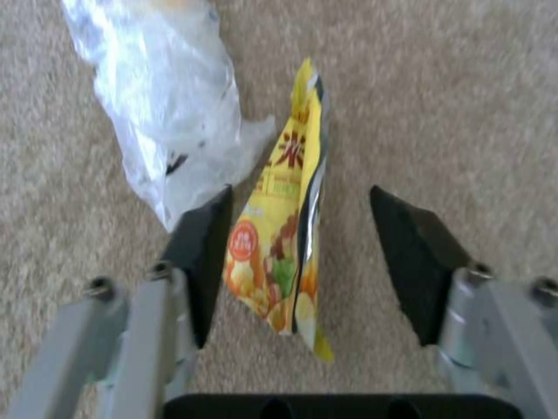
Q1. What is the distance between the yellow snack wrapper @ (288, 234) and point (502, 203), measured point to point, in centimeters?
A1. About 10.6 cm apart.

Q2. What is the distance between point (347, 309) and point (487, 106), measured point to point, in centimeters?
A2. About 11.0 cm apart.

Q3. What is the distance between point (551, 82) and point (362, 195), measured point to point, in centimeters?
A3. About 11.0 cm apart.

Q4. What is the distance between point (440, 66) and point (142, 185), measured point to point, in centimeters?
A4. About 16.5 cm apart.

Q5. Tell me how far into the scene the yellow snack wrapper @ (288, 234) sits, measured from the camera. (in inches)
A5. I'd say 5.0 in.

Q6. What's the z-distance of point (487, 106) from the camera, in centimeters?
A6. Point (487, 106) sits about 14.6 cm away.

